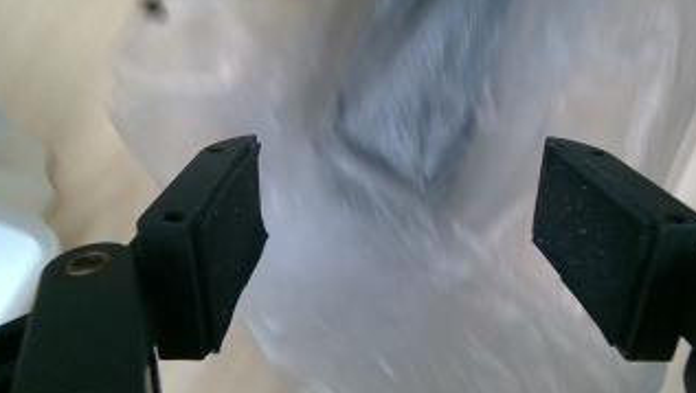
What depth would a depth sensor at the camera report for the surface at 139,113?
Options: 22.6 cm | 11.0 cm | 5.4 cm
22.6 cm
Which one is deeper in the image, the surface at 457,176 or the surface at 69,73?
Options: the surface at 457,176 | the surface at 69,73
the surface at 69,73
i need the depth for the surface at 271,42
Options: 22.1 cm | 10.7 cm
22.1 cm
